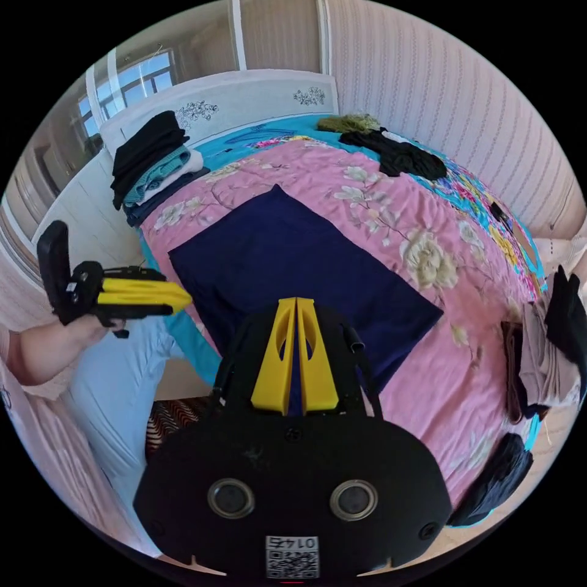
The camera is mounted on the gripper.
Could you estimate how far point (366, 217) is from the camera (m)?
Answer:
0.350m
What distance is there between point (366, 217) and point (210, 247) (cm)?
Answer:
34.7cm
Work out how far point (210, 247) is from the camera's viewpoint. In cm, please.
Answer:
31.4cm
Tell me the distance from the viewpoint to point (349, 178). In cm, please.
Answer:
41.8cm
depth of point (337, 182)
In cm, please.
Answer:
40.7cm
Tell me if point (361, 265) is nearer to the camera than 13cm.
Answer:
no
